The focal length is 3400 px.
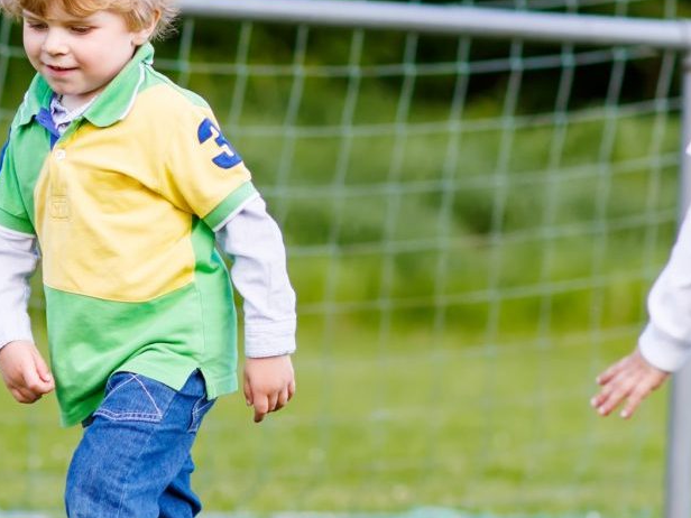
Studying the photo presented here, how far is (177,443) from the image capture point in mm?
4999

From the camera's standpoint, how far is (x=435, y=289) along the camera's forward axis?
20.2 meters

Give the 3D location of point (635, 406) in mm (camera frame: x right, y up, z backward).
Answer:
(389, -198, -4561)

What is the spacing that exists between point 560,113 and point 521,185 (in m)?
9.53

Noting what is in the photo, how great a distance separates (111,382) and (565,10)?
2179cm

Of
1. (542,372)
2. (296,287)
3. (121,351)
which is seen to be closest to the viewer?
(121,351)

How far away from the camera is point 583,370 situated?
1696 cm

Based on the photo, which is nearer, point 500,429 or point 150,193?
point 150,193

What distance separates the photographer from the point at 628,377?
452 cm

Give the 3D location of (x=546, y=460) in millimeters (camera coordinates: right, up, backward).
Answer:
(762, -762, -12877)

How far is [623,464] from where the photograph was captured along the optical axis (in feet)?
42.8

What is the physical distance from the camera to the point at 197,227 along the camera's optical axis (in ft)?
16.8

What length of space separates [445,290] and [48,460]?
27.0 feet

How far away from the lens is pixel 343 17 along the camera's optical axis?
26.4ft

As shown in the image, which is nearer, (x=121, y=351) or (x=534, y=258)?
(x=121, y=351)

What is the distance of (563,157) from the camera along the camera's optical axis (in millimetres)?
22421

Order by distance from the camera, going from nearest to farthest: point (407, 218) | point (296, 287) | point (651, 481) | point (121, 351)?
point (121, 351), point (651, 481), point (296, 287), point (407, 218)

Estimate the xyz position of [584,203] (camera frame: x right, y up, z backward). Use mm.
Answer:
(1577, 366, -22406)

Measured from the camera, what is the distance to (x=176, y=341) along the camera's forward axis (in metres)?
4.98

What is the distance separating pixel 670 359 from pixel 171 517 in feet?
3.36

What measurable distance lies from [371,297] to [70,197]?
15.1m

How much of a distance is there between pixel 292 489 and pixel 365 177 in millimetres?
11281

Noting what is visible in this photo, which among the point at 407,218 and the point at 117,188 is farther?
the point at 407,218
